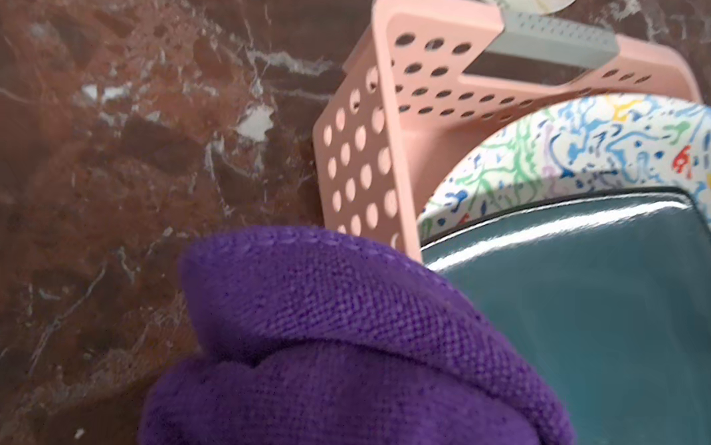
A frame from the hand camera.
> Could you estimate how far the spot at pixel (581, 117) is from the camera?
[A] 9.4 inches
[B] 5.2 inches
[A]
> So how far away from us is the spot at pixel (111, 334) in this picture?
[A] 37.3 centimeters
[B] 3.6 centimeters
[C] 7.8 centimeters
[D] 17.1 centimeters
[D]
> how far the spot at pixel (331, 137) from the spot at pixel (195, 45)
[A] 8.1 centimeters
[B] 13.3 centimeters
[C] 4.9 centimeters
[A]
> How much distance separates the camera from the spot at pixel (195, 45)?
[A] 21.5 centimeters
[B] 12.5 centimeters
[A]
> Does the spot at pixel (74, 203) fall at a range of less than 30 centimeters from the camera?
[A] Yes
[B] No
[A]
